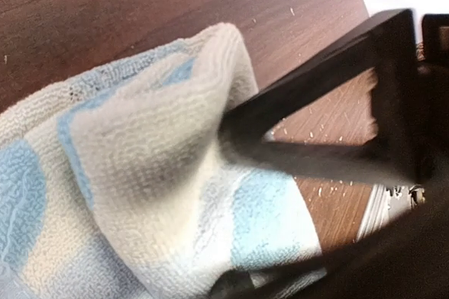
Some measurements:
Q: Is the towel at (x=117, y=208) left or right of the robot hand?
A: Left.
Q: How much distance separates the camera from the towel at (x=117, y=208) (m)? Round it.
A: 0.06 m.
